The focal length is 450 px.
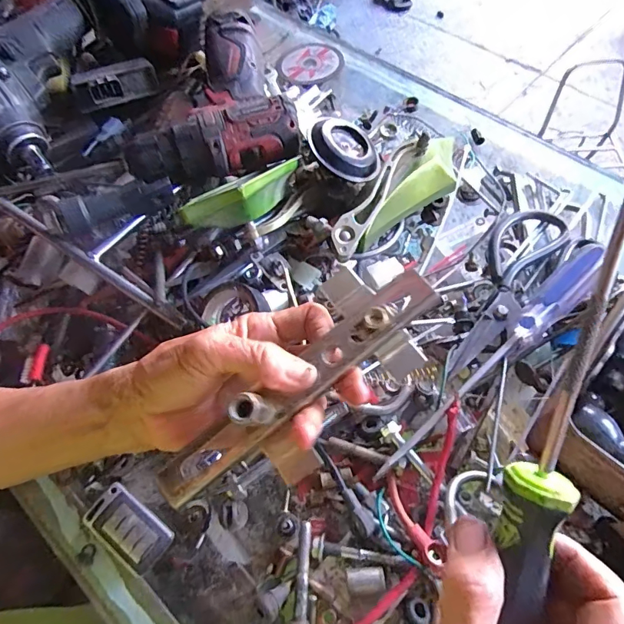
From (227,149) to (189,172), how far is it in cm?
3.6

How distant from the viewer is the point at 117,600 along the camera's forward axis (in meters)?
0.30

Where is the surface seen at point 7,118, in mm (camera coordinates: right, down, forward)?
(-261, -165, 386)

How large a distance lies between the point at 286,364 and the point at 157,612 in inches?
7.64

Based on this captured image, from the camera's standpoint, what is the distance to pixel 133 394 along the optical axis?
0.26 m

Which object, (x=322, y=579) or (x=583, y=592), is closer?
(x=583, y=592)

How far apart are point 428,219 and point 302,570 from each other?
301 mm

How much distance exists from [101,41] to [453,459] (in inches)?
22.02

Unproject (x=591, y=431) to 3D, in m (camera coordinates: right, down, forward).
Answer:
(0.172, 0.074, 0.278)

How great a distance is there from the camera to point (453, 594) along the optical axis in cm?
18.3

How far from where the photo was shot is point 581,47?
6.623 ft

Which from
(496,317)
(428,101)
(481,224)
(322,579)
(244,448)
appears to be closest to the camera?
(244,448)

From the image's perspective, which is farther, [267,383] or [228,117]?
[228,117]

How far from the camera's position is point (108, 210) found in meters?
0.36

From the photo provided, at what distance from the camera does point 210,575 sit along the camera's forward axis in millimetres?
294

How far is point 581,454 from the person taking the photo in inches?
10.91

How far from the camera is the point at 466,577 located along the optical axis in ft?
0.60

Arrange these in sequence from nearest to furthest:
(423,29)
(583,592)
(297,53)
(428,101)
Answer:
(583,592) → (428,101) → (297,53) → (423,29)

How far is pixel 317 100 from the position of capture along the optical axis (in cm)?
48.8

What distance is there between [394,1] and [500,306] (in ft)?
8.57

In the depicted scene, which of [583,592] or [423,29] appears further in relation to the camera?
[423,29]

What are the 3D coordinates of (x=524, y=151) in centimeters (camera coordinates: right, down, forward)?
(21.4, -16.1, 45.4)

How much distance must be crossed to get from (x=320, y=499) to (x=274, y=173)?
0.766 feet
